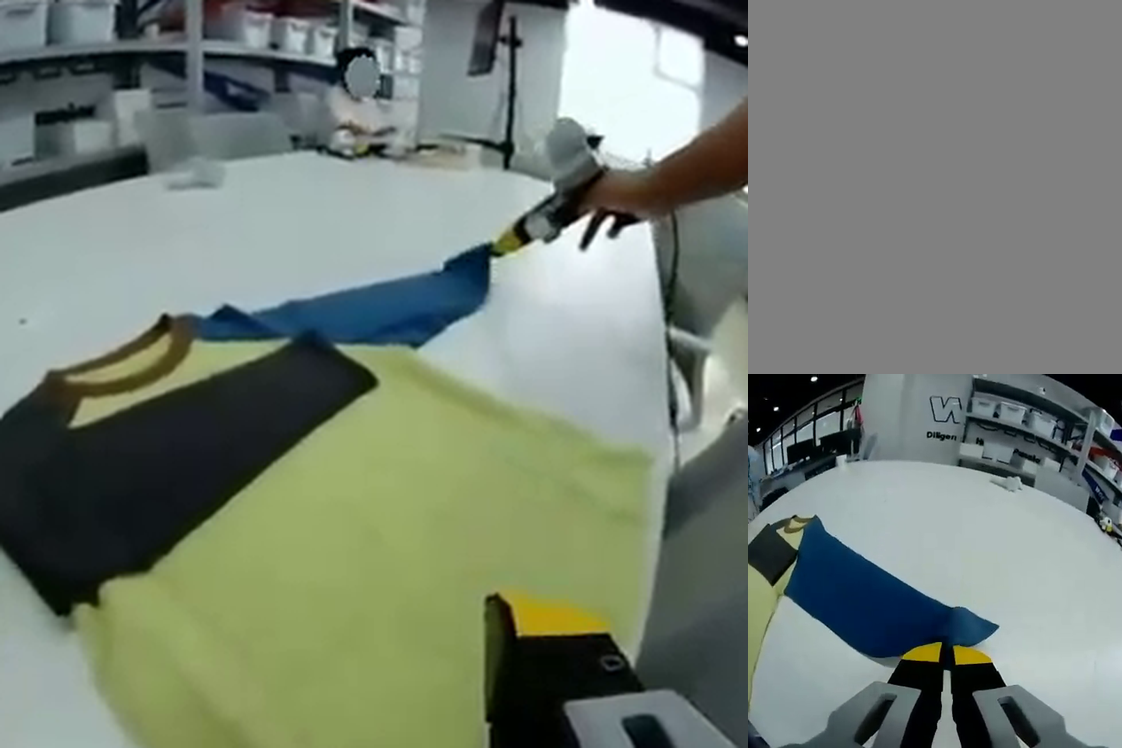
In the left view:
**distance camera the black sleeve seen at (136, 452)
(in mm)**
280 mm

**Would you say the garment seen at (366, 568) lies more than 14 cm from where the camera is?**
yes

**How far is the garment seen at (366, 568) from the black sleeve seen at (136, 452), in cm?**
16.1 cm

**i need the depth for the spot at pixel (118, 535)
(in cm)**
22.3 cm

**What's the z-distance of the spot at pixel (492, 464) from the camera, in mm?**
331 mm

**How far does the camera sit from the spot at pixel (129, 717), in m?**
0.147 m

